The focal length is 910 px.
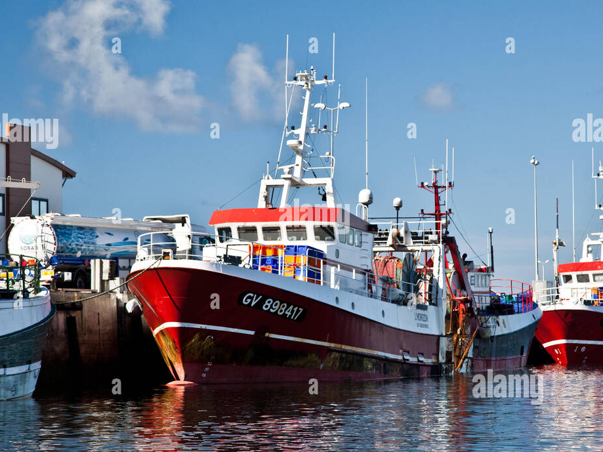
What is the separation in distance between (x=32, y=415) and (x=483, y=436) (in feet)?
31.9

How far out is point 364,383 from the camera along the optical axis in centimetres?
2871

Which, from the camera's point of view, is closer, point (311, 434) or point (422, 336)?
point (311, 434)

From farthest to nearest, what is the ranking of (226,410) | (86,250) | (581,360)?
(581,360), (86,250), (226,410)

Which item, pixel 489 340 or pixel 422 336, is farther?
pixel 489 340

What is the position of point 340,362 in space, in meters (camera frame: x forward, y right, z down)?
(28.10, 1.20, 4.23)

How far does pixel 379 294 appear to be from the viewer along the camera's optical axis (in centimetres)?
3078

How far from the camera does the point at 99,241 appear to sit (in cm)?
3896

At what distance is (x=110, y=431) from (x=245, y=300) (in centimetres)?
787

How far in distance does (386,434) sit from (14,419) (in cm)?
781

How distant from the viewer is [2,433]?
55.5 ft

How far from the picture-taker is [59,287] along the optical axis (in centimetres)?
3575

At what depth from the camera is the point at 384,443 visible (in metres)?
16.5

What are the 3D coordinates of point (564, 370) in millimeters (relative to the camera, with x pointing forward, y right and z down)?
(43147, 12557, 6888)

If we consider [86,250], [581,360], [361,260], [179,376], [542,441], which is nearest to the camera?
[542,441]

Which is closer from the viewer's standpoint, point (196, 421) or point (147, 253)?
point (196, 421)

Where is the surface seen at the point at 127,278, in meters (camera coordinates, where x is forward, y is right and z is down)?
(26.00, -4.95, 1.50)

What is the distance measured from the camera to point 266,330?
25642mm

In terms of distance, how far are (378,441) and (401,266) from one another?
17300mm

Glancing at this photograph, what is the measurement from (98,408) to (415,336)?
14.0 m

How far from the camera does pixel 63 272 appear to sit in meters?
36.9

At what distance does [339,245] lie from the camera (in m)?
29.8

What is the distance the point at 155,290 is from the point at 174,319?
3.22ft
